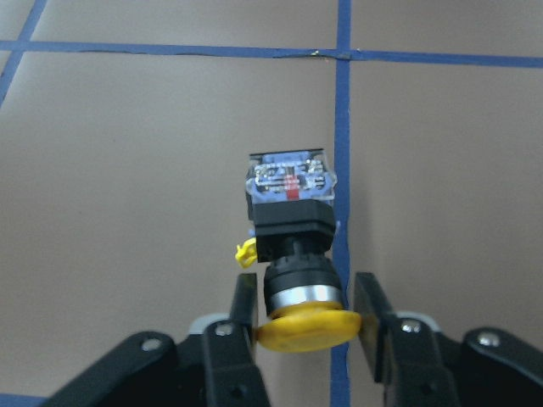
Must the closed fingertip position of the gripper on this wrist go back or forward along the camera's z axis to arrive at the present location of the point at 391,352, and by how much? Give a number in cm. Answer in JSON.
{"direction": "back", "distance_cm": 5.7}

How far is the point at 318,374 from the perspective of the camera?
0.633 feet

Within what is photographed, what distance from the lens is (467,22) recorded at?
0.964ft

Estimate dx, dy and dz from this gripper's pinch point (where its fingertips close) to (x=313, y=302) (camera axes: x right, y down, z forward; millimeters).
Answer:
(1, -4, -23)

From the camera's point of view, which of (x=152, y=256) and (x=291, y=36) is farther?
(x=291, y=36)

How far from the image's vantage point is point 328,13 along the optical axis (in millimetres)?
300

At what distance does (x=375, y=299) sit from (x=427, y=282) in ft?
0.30

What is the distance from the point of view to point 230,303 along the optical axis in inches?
8.20

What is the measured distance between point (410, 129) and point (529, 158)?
73 millimetres

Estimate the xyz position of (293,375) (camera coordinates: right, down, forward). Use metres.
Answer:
(0.008, 0.084, 0.193)

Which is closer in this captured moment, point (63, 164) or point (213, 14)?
point (63, 164)

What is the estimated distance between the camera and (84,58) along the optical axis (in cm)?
28.6

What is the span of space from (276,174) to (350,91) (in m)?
0.13

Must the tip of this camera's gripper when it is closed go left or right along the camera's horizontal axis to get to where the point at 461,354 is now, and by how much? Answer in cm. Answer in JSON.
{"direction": "right", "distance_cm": 3.8}

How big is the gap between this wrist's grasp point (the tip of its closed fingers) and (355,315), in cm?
2.6

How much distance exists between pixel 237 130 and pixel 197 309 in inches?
4.49

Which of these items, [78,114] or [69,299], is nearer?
[69,299]

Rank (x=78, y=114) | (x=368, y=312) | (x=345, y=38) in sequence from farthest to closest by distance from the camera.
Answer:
(x=345, y=38) → (x=78, y=114) → (x=368, y=312)

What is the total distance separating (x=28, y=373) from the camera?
195mm

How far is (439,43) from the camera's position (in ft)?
0.93

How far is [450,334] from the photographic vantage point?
0.20m

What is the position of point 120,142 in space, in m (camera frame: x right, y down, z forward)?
(-0.101, -0.038, 0.253)

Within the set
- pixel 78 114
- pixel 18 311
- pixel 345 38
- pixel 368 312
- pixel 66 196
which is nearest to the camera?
pixel 368 312

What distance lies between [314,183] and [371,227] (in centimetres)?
7.3

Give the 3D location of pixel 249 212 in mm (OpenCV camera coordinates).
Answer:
(-12, 4, 169)

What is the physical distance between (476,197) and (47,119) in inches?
10.83

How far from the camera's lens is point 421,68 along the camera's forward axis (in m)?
0.28
